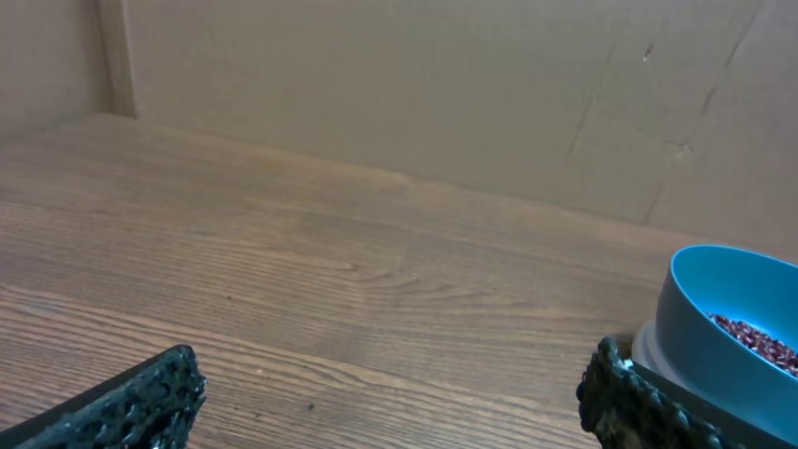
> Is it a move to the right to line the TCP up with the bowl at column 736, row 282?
yes
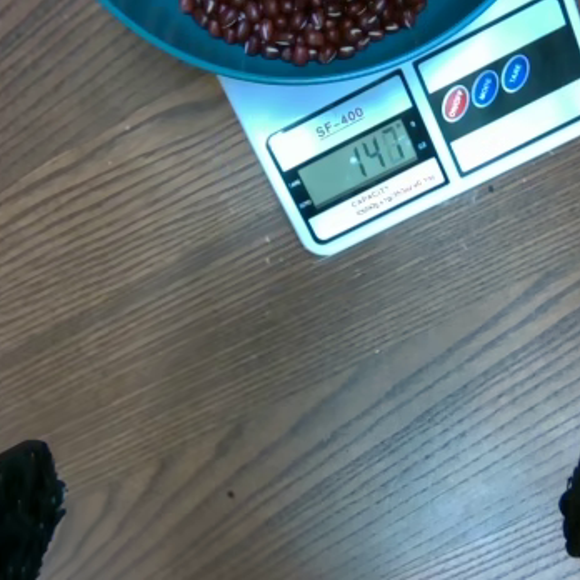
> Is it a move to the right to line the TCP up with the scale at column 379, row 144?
yes
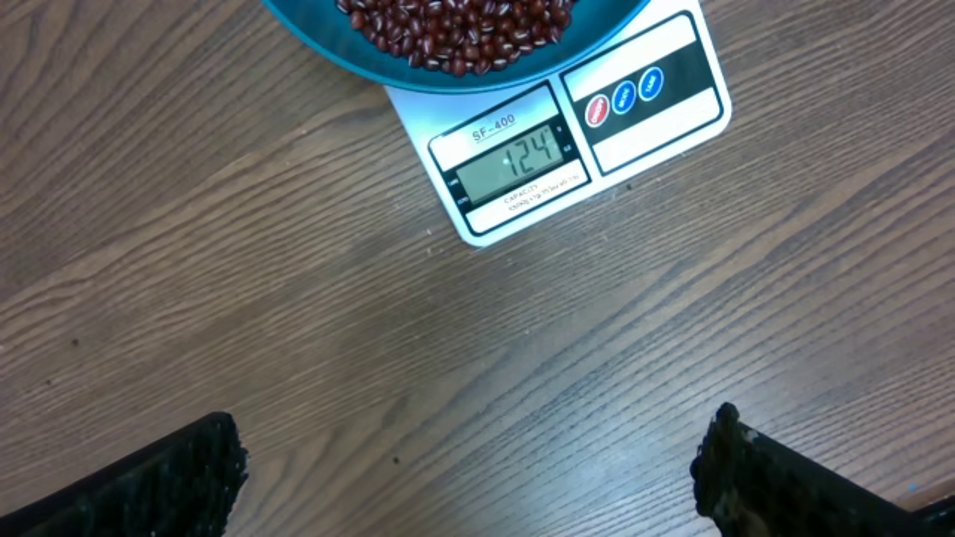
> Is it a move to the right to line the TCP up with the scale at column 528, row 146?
yes
